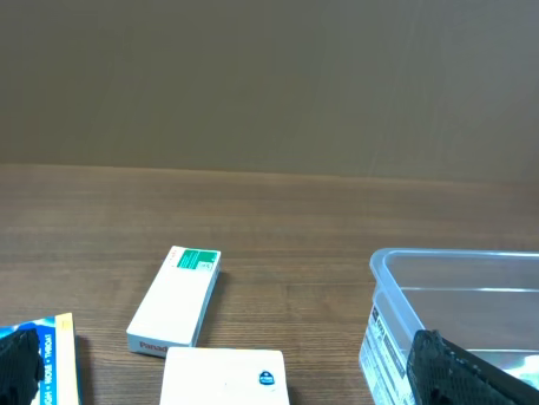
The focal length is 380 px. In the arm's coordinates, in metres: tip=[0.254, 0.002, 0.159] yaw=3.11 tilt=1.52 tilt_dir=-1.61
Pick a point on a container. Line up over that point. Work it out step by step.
Container: at (511, 302)
Where the gripper would land: below the picture
Offset right in the picture ≈ 0.231 m
Offset up in the picture ≈ 0.159 m
Picture right, in the arm's axes = (cos(yaw), sin(yaw)) = (cos(3.11), sin(3.11)) = (-1.000, 0.032)
Picture up, in the arm's axes = (-sin(yaw), cos(yaw)) = (-0.032, -1.000)
Move = offset right × picture right + offset up × picture up = 0.231 × (-1.000, 0.032) + 0.159 × (-0.032, -1.000) = (-0.236, -0.152) m
Goal = tip + move = (0.254, 0.002) + (-0.236, -0.152) = (0.018, -0.150) m
Distance to move = √((-0.236)² + (-0.152)²) = 0.281 m
Lined up before moving (within 0.02 m)? 0.281 ≥ 0.02, so no
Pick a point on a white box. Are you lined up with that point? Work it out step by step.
White box: at (168, 320)
Where the gripper would land: below the picture
Offset right in the picture ≈ -0.037 m
Offset up in the picture ≈ 0.154 m
Picture right, in the arm's axes = (cos(yaw), sin(yaw)) = (cos(3.11), sin(3.11)) = (-1.000, 0.032)
Picture up, in the arm's axes = (-sin(yaw), cos(yaw)) = (-0.032, -1.000)
Move = offset right × picture right + offset up × picture up = -0.037 × (-1.000, 0.032) + 0.154 × (-0.032, -1.000) = (0.032, -0.155) m
Goal = tip + move = (0.254, 0.002) + (0.032, -0.155) = (0.286, -0.153) m
Distance to move = √(0.032² + (-0.155)²) = 0.158 m
Lined up (within 0.02 m)? 0.158 ≥ 0.02, so no
